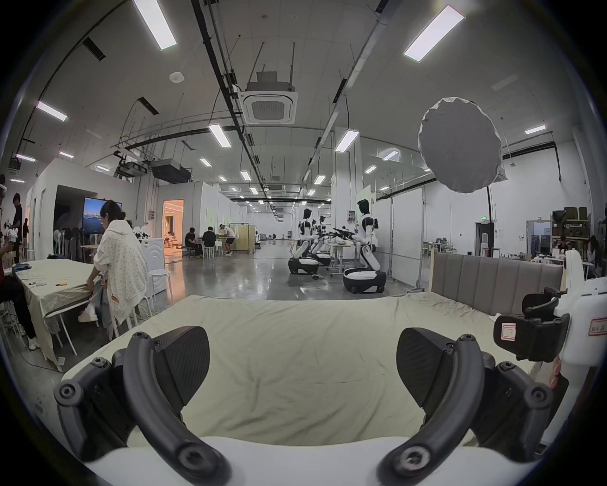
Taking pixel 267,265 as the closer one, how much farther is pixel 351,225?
3.5ft farther.

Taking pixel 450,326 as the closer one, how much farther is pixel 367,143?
20.5ft farther.

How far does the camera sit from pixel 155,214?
Estimated at 19.7ft.

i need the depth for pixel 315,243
Close to 18.5ft.

